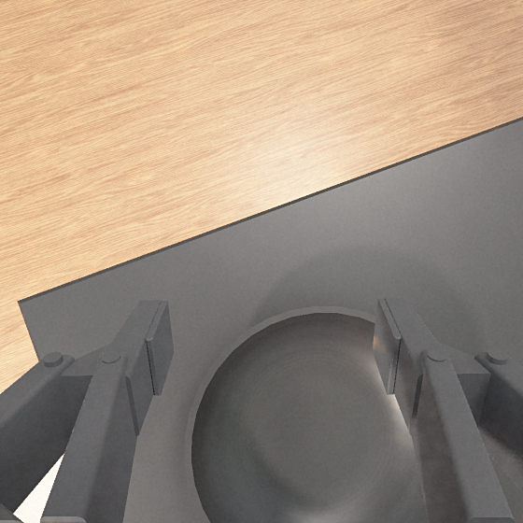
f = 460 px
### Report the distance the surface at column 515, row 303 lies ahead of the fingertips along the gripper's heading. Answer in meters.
0.081

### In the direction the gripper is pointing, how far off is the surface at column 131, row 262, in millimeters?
74

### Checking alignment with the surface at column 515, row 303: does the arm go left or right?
right

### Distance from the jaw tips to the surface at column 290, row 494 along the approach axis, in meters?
0.023

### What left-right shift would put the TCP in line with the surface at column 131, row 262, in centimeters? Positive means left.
+6.9

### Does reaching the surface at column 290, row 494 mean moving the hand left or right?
right

